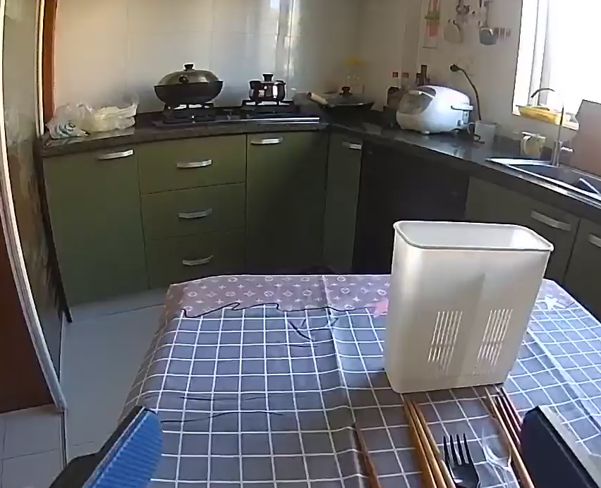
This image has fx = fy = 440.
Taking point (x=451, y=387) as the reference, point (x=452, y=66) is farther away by 5.0 feet.
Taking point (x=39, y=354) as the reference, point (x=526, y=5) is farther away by 1.1 feet.
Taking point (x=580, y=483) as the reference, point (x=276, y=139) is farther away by 6.0 feet.
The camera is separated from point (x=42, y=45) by 5.3 feet.
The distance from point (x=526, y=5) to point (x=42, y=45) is 7.1 feet.
